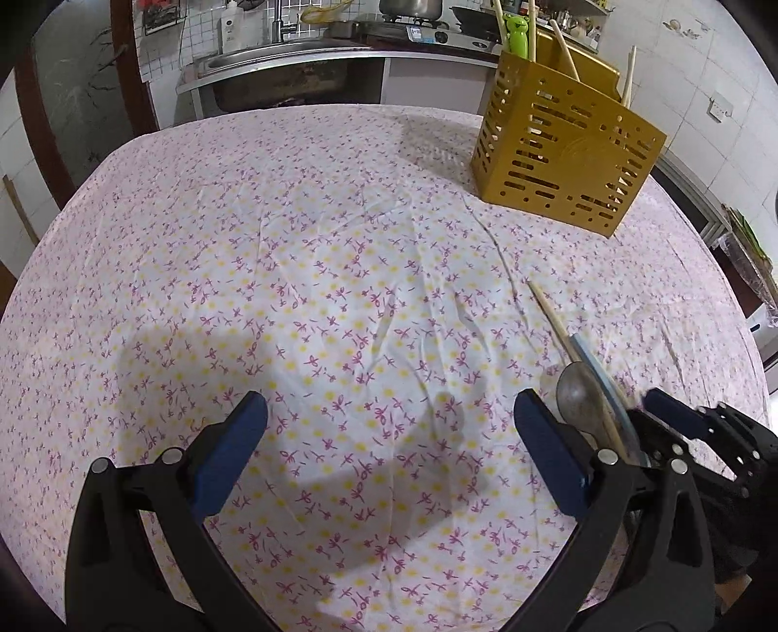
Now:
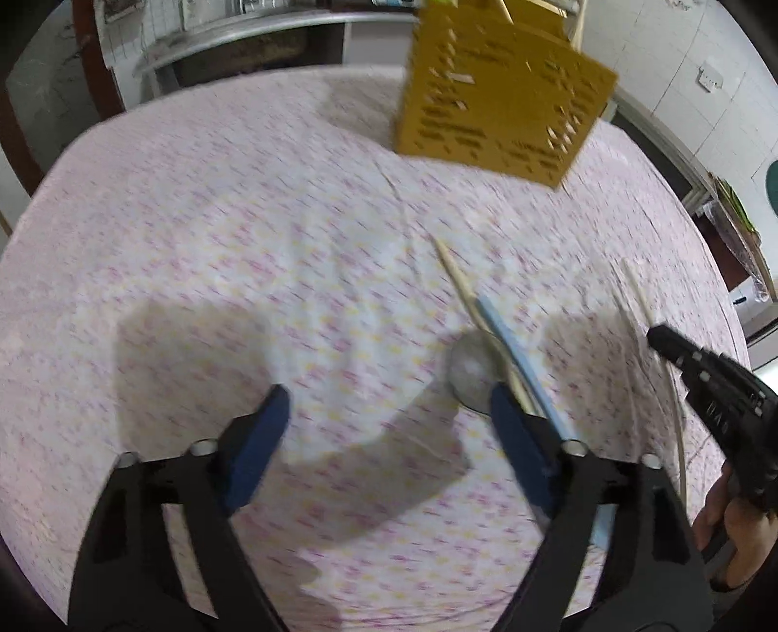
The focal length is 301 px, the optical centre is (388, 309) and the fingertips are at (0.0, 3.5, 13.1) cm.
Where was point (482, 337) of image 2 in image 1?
[577, 369]
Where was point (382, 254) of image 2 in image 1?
[494, 294]
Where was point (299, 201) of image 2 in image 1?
[407, 238]
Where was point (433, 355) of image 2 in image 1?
[542, 385]
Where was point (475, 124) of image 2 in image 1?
[552, 178]
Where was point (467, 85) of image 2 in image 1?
[549, 143]
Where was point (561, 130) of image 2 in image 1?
[616, 183]
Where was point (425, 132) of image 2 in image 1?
[510, 183]
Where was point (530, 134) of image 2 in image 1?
[594, 188]
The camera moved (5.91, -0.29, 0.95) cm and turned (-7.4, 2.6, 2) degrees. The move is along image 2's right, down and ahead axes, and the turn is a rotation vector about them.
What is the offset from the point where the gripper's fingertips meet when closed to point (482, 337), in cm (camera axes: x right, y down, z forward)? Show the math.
Same point in image 1: (577, 369)
Lens distortion: too large to triangulate
Depth by eye ≈ 15.5 cm
Right of the camera ≈ 5.0 cm
Down from the camera ≈ 1.5 cm
Offset = (right, down, depth) - fingertips = (5.0, 1.5, 15.5) - (0.0, 3.5, 13.1) = (5.0, -2.0, 2.4) cm
Between the fingers? no
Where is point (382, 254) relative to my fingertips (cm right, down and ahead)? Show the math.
Same point in image 1: (494, 294)
Lens distortion: small
Corrected for the turn = (494, 294) rotated by (7.4, -2.6, -2) degrees = (479, 252)
Shift in x = 479 - 382 = 97 px
Pixels from centre = 479 - 388 = 91 px
Depth = (focal length · move right - pixels from centre · move ahead) / shift = (301 · 5.91 - 91 · 0.95) / 97 = (1778.91 - 86.45) / 97 = 1692.46 / 97 = 17.4 cm
Right of the camera = (x - centre x) · depth / focal length = (382 - 388) · 17.4 / 301 = -0.3 cm
Down from the camera = (y - centre y) · depth / focal length = (254 - 309) · 17.4 / 301 = -3.2 cm
Offset = (right, down, depth) - fingertips = (-0.3, -3.2, 17.4) - (0.0, 3.5, 13.1) = (-0.3, -6.7, 4.3) cm
Between the fingers? no
